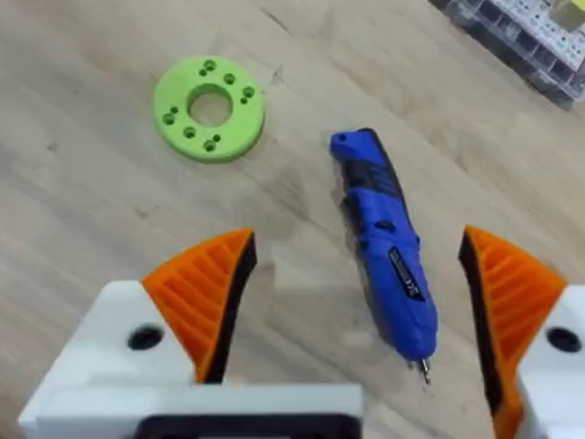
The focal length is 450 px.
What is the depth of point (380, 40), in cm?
44.3
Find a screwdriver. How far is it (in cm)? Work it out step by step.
Pixel: (383, 249)
Opposite edges: (361, 263), (420, 248)
Span in the image = sqrt((420 - 361)^2 + (263 - 248)^2) = 61 px
Actual span: about 5.0 cm
Distance = focal length * actual span / span in the image = 450 * 5.0 / 61 = 36.9 cm
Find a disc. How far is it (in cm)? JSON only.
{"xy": [209, 109], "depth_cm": 38.9}
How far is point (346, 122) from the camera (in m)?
0.425
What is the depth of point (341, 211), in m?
0.416
